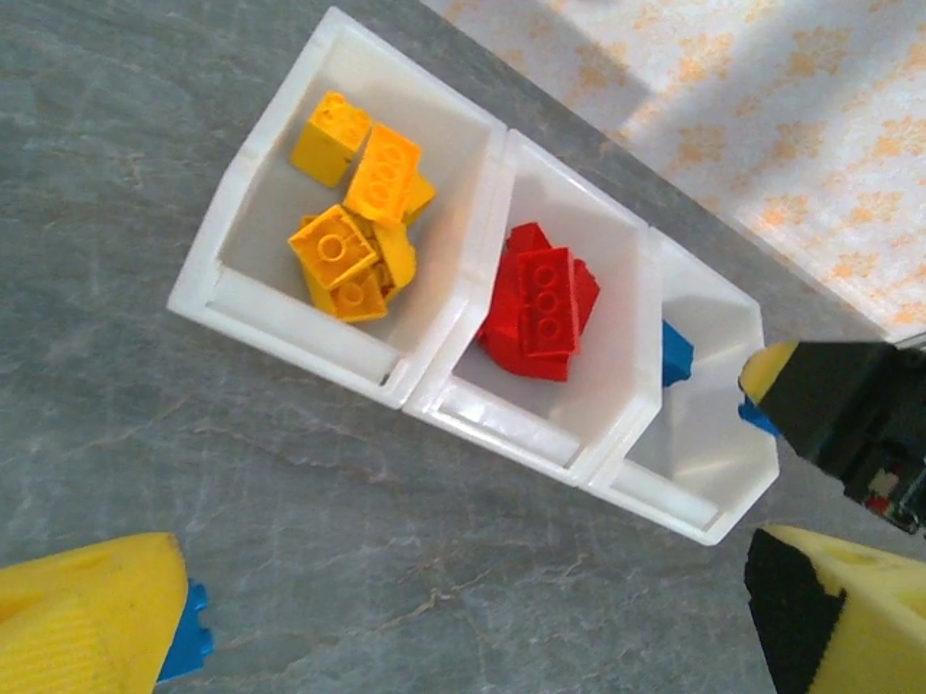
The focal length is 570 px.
I need to move sideways to line up with the yellow lego at pixel [333, 136], and the move is 7 cm to the left.
Measured in the wrist cam image, the yellow lego at pixel [333, 136]'s vertical distance from the end effector's aim line is 4 cm up.
Moving straight along its axis, the tool tip reaches the level of the yellow lego at pixel [333, 136] after 27 cm.
